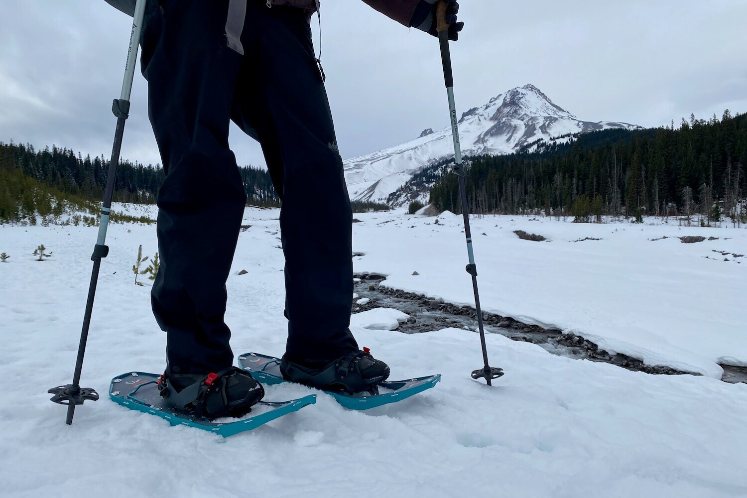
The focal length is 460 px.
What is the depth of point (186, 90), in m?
1.06
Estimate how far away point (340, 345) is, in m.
1.21
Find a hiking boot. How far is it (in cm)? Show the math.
Pixel: (339, 373)
Edge pixels: (280, 372), (388, 374)
Span in the image = sqrt((388 - 280)^2 + (374 - 372)^2) = 108 px
Actual span: about 27.7 cm
Distance from the camera = focal length * actual span / span in the image = 460 * 27.7 / 108 = 118.0 cm
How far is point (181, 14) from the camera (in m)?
1.08
